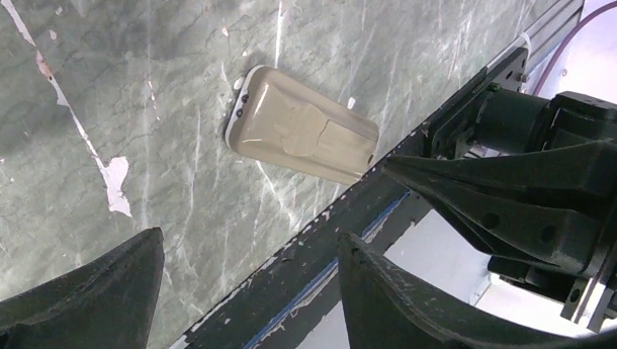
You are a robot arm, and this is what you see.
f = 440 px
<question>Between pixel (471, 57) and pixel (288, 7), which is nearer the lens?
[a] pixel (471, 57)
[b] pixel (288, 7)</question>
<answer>[b]</answer>
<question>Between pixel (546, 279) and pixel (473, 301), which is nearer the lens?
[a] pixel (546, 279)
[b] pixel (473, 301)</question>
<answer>[a]</answer>
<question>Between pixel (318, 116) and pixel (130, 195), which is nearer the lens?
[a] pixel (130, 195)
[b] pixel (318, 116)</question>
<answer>[a]</answer>
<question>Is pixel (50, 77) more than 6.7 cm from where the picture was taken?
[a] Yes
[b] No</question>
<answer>[a]</answer>
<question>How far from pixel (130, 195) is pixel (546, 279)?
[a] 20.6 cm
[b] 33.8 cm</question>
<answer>[a]</answer>
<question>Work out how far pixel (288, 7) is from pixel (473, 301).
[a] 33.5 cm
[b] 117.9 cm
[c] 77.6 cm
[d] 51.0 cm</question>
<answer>[c]</answer>
